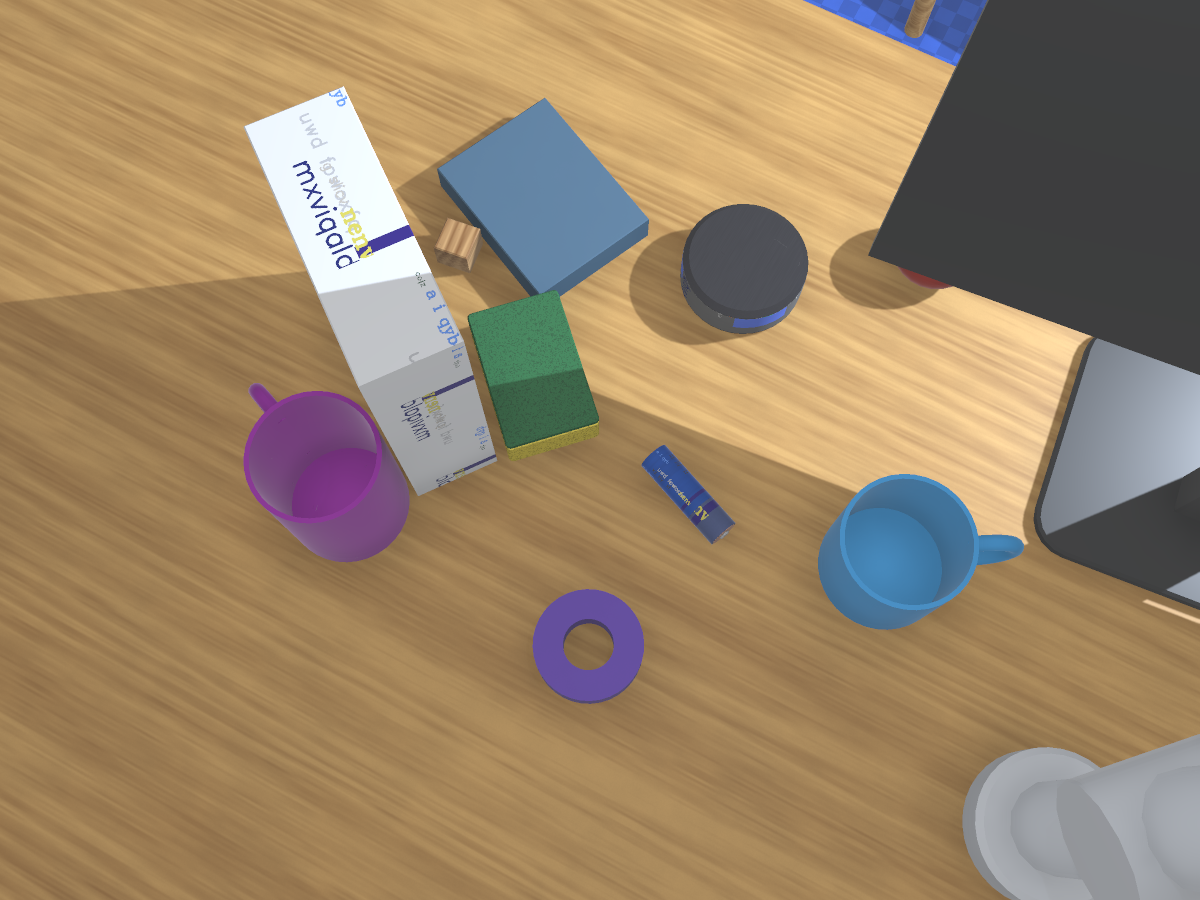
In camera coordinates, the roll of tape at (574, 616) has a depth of 783 mm.
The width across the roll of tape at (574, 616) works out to 69 mm.
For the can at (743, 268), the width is 83 mm.
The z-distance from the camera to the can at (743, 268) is 835 mm.
